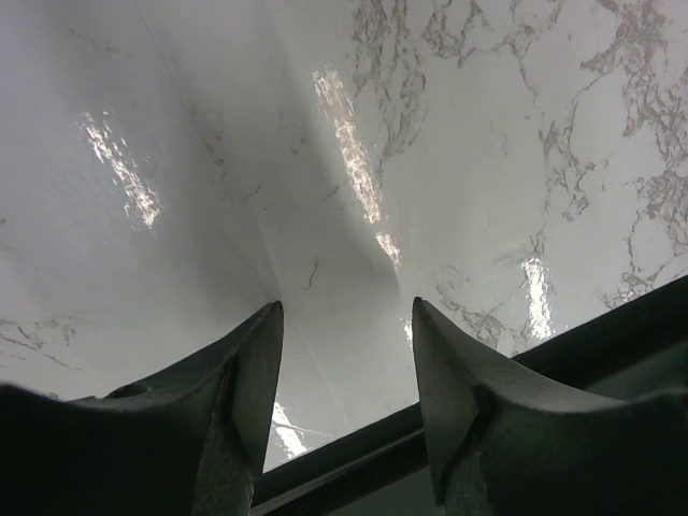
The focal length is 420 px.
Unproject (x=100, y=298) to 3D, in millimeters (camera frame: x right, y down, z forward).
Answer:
(-80, 12, 134)

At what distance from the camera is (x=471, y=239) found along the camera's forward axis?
0.529ft

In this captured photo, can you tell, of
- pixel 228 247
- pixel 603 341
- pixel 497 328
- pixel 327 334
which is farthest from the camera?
pixel 603 341

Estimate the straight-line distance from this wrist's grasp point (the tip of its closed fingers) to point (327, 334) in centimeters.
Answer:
1.7

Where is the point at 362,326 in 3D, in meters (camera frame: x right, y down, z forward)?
(0.005, 0.026, 0.164)

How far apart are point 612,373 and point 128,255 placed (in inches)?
8.94

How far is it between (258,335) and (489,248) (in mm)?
98

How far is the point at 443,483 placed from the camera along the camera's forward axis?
3.97 inches

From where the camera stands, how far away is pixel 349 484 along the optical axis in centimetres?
20.2

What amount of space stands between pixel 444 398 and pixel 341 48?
101 millimetres

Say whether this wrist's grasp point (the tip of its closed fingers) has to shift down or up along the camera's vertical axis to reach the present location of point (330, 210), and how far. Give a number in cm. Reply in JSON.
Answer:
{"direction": "up", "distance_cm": 3.5}

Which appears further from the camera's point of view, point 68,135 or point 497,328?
point 497,328

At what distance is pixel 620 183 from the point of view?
169 millimetres

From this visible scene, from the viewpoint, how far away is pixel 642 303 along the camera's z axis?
20.3 centimetres

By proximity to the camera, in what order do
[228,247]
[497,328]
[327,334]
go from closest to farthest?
[228,247]
[327,334]
[497,328]

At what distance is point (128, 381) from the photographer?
0.486ft

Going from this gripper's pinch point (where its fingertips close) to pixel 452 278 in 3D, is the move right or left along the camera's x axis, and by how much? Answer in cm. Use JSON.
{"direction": "right", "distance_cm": 4.2}

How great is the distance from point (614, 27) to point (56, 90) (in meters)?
0.17

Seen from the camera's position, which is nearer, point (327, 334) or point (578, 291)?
point (327, 334)

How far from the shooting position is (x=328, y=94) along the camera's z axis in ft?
0.42

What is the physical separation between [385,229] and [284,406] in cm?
8.2

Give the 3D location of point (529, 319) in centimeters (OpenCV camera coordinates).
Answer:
(7.9, 2.7, 18.5)

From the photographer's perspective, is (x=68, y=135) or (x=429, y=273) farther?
(x=429, y=273)

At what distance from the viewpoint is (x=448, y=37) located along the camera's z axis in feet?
0.43

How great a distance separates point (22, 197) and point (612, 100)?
0.646ft

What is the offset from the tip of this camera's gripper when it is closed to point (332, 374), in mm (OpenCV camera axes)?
(-5, 28, 20)

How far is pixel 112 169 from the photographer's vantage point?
4.76 inches
